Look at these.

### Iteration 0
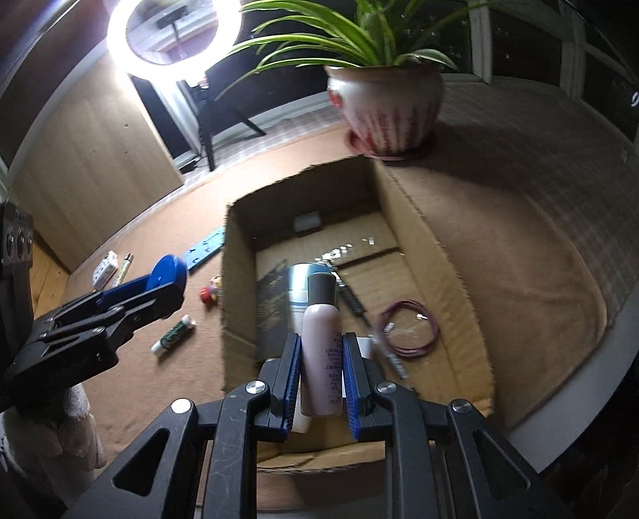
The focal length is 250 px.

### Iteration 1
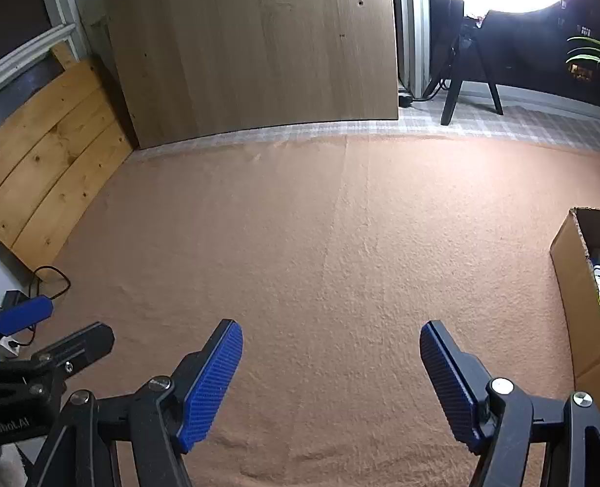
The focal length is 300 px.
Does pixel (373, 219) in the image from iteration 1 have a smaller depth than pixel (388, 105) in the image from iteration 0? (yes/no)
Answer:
No
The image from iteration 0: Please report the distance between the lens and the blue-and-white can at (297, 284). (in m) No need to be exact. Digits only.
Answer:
0.22
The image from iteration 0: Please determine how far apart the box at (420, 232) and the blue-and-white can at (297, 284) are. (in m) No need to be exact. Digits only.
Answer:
0.11
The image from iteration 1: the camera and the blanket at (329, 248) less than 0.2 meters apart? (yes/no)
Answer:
No
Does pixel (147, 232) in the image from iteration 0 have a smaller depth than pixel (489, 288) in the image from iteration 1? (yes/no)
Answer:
No
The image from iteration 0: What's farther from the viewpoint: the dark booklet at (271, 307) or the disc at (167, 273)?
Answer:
dark booklet
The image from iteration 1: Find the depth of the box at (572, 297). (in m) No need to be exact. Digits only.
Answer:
0.19
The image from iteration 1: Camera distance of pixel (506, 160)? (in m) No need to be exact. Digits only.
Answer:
0.35
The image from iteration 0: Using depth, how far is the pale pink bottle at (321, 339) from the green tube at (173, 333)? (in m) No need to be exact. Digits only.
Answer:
0.23
